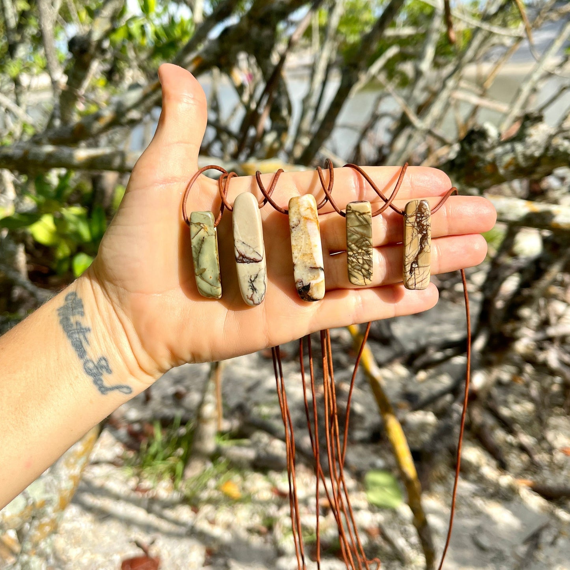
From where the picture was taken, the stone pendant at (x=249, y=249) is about 25.5 cm away.
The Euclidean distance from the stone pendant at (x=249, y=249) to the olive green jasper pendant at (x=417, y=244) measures 7.3 cm.
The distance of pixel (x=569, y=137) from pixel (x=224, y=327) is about 18.7 cm.
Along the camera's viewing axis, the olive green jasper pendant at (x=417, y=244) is 25.6 cm out.
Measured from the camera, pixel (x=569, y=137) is 28.1 cm away.
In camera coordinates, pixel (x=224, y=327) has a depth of 27.2 cm.
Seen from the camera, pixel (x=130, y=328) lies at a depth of 27.2 cm.
